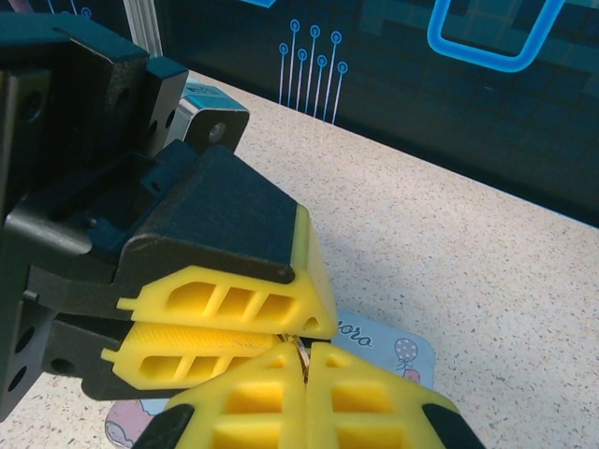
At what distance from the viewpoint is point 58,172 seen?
0.09m

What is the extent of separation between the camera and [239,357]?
105 millimetres

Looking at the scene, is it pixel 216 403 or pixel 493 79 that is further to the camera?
pixel 493 79

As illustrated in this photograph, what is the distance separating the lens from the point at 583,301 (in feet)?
1.26

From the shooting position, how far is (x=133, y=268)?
0.245 feet

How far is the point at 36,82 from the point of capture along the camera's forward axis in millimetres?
66

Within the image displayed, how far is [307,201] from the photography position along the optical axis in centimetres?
46.1

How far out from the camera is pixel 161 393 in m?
0.10

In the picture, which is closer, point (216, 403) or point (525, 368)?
point (216, 403)

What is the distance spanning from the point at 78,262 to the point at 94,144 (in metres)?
0.03

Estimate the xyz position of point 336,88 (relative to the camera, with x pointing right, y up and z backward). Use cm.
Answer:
(5.7, 22.6, -58.9)

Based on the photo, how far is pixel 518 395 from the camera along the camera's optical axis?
306mm

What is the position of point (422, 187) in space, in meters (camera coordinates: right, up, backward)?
(0.167, 0.056, -0.502)

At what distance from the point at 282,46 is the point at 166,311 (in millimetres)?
605

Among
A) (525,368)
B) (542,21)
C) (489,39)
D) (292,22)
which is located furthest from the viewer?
(292,22)

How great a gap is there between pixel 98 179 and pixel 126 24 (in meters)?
0.78

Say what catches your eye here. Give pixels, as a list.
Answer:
- key (303, 349)

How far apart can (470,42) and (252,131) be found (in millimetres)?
321
